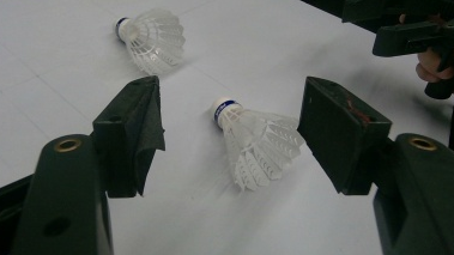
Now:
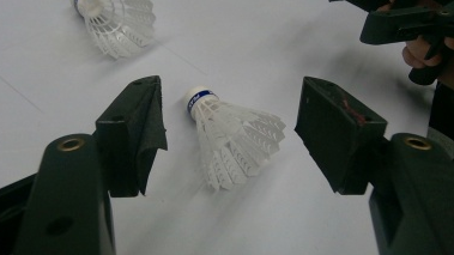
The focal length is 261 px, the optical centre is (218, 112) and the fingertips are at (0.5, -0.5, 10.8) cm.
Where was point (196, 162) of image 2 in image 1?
[222, 165]
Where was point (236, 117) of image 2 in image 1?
[259, 124]
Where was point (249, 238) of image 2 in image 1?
[275, 237]
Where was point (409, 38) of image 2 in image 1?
[419, 50]
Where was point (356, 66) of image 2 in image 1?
[372, 83]
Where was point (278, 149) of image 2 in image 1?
[299, 153]
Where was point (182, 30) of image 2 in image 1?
[208, 51]
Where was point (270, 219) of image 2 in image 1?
[294, 220]
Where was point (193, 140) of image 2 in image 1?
[219, 146]
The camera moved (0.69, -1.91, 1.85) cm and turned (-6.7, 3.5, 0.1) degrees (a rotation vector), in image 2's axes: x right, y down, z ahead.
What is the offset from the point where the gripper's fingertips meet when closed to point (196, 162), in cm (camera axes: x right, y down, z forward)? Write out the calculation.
In image 1: (222, 165)
Lens distortion: small
With the camera's turn undone = (222, 165) rotated by (6.7, -3.5, -0.1) degrees = (206, 134)
Disparity in y = 134 - 162 = -28 px
Pixels from centre = 134 - 112 = 22 px
Depth = (focal length · move down - pixels from centre · move ahead) / disparity = (261 · (-1.91) - 22 · 1.85) / (-28) = (-498.51 - 40.7) / (-28) = -539.21 / (-28) = 19.3 cm
Right of the camera = (x - centre x) · depth / focal length = (196 - 218) · 19.3 / 261 = -1.6 cm
Down from the camera = (y - centre y) · depth / focal length = (162 - 112) · 19.3 / 261 = 3.7 cm
From the fingertips = (right, down, depth) - fingertips = (-1.6, 3.7, 19.3) - (0.5, -0.5, 10.8) = (-2.1, 4.2, 8.5) cm
If I closed now, would that point be between the fingertips? no
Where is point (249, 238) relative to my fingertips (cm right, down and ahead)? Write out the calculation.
In image 1: (275, 237)
Lens distortion: small
With the camera's turn undone = (275, 237) rotated by (6.7, -3.5, -0.1) degrees = (256, 200)
Disparity in y = 200 - 238 = -38 px
Pixels from centre = 200 - 112 = 88 px
Depth = (focal length · move down - pixels from centre · move ahead) / disparity = (261 · (-1.91) - 88 · 1.85) / (-38) = (-498.51 - 162.8) / (-38) = -661.31 / (-38) = 17.4 cm
Right of the camera = (x - centre x) · depth / focal length = (249 - 218) · 17.4 / 261 = 2.1 cm
Down from the camera = (y - centre y) · depth / focal length = (238 - 112) · 17.4 / 261 = 8.4 cm
From the fingertips = (right, down, depth) - fingertips = (2.1, 8.4, 17.4) - (0.5, -0.5, 10.8) = (1.6, 8.9, 6.6) cm
If I closed now, would that point be between the fingertips? no
